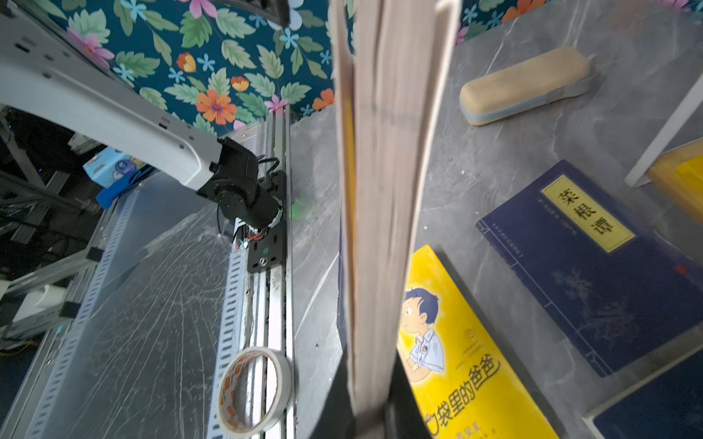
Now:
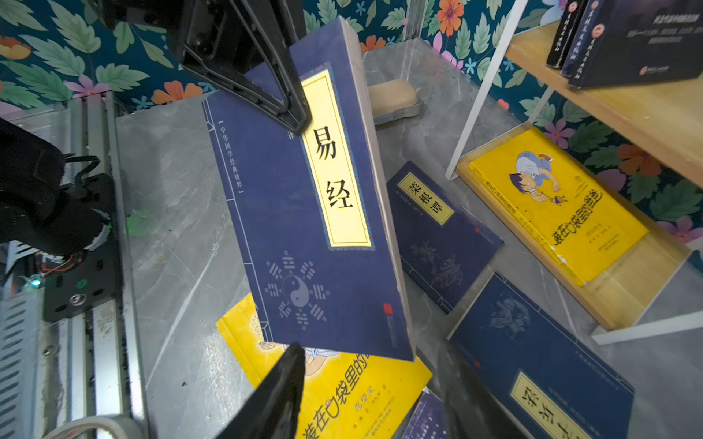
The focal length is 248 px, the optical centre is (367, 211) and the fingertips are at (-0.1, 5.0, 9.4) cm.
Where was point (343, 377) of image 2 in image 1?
[446, 398]
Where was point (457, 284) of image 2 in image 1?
[625, 340]
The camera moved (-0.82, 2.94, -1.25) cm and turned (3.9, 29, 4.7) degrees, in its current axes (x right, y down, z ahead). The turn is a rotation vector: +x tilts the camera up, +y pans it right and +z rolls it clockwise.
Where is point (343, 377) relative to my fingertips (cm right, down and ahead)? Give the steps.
In image 1: (446, 398)
Lens distortion: small
Corrected for the turn = (446, 398) rotated by (-3.9, -29, -4.7) degrees = (334, 415)
Disparity in y = 415 − 377 = 38 px
Pixels from centre = 415 − 211 = 204 px
Depth = (focal length × move down − pixels from centre × move ahead) ÷ disparity = (248 × 2.94 − 204 × (-1.25)) ÷ 38 = (729.12 − (-255)) ÷ 38 = 984.12 ÷ 38 = 25.9 cm
Right of the camera ≈ -2.6 cm
Down from the camera ≈ 16.3 cm
From the fingertips = (right, down, depth) − fingertips = (-2.6, 16.3, 25.9) − (-0.1, 5.0, 9.4) = (-2.5, 11.3, 16.5) cm
Is that point where the fingertips would close? no
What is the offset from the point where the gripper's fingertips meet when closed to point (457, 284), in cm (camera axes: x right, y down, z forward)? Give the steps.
In image 1: (625, 340)
Lens distortion: small
Corrected for the turn = (625, 340) rotated by (-3.9, -29, -4.7) degrees = (454, 310)
Disparity in y = 310 − 284 = 26 px
Pixels from centre = 310 − 211 = 99 px
Depth = (focal length × move down − pixels from centre × move ahead) ÷ disparity = (248 × 2.94 − 99 × (-1.25)) ÷ 26 = (729.12 − (-123.75)) ÷ 26 = 852.87 ÷ 26 = 32.8 cm
Right of the camera ≈ 11.8 cm
Down from the camera ≈ 9.0 cm
From the fingertips = (right, down, depth) − fingertips = (11.8, 9.0, 32.8) − (-0.1, 5.0, 9.4) = (11.9, 4.0, 23.4) cm
Is that point where the fingertips would close? no
